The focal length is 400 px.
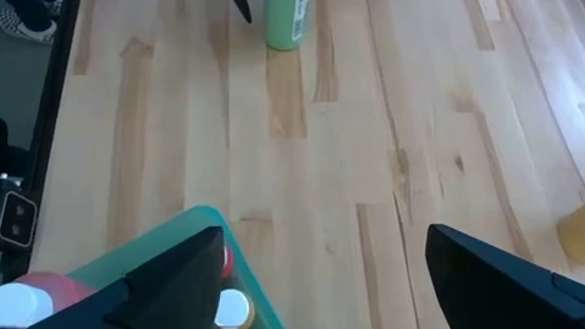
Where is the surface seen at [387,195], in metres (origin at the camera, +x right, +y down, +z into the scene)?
(0.103, 0.033, 0.428)

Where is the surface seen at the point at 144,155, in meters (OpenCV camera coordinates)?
(-0.158, -0.009, 0.426)

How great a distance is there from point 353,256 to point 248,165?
0.146m

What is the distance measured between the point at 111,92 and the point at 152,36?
9.1 centimetres

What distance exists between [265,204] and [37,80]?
4.491 feet

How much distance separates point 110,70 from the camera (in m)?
0.470

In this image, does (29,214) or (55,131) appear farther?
(55,131)

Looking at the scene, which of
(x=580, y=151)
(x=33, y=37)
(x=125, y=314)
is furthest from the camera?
(x=33, y=37)

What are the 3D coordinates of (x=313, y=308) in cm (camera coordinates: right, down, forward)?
(2.0, 13.6, 37.2)

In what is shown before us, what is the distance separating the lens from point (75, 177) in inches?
16.15

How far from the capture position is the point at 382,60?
1.662 ft

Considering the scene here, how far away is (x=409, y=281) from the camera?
389 mm

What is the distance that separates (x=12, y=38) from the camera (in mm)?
1483

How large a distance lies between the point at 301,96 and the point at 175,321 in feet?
1.369

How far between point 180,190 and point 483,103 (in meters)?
0.375

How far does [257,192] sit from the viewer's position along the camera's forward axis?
1.372ft

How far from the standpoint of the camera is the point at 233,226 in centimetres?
40.0

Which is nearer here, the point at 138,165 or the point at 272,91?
the point at 138,165

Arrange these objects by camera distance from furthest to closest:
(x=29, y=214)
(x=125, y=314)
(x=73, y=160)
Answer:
(x=73, y=160), (x=29, y=214), (x=125, y=314)

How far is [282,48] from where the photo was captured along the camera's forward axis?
0.498 metres

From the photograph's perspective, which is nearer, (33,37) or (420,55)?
(420,55)

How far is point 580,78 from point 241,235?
0.486m

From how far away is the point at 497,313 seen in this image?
7.5cm
